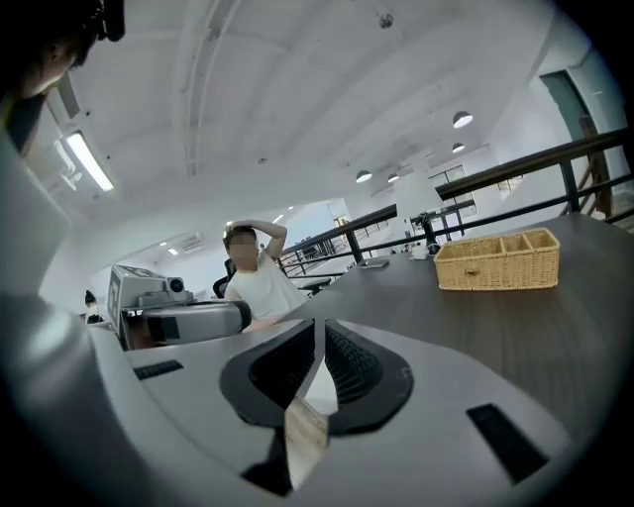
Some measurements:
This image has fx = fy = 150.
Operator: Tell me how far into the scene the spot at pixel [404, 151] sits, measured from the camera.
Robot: 4515 millimeters
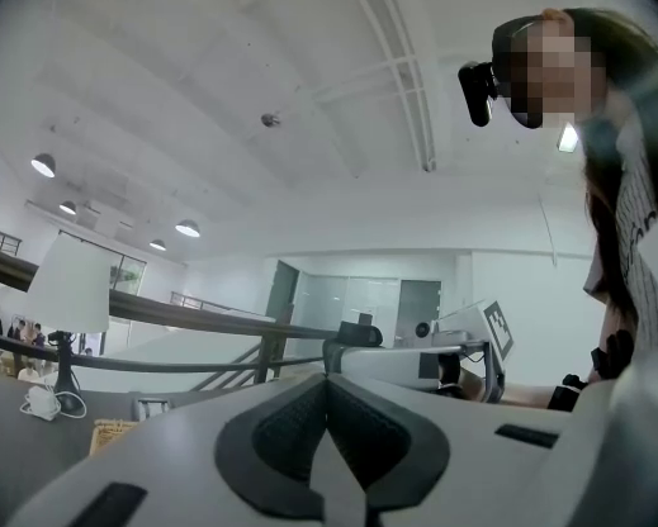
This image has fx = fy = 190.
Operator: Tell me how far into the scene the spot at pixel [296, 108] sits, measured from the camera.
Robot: 2118 millimeters
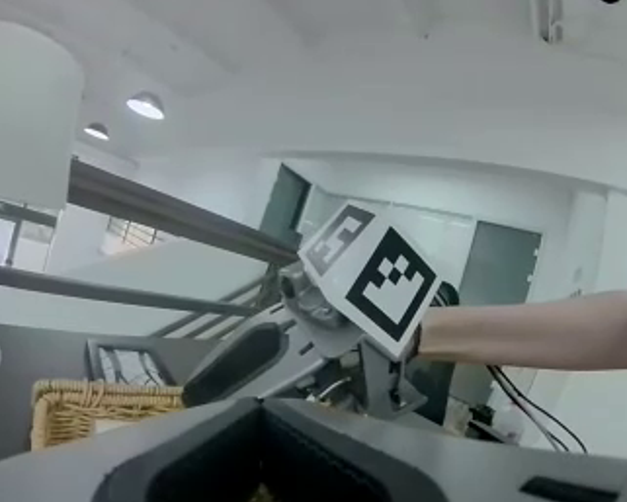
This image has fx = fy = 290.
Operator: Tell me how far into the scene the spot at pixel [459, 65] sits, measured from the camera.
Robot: 2309 millimeters
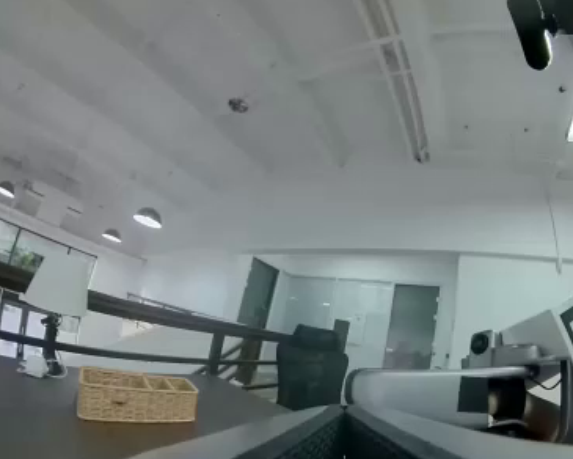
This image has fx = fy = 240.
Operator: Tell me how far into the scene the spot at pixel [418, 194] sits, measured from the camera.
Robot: 2562 millimeters
